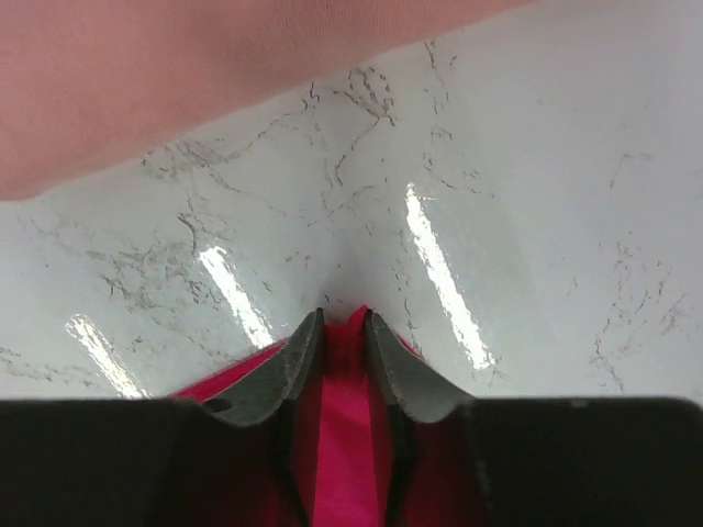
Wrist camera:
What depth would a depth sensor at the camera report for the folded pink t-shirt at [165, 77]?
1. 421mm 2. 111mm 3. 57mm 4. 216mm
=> 2
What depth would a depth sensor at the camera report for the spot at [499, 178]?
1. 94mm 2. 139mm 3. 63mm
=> 2
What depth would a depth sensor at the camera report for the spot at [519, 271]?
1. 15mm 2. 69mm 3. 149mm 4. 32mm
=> 3
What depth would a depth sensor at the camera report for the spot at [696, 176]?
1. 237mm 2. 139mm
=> 2
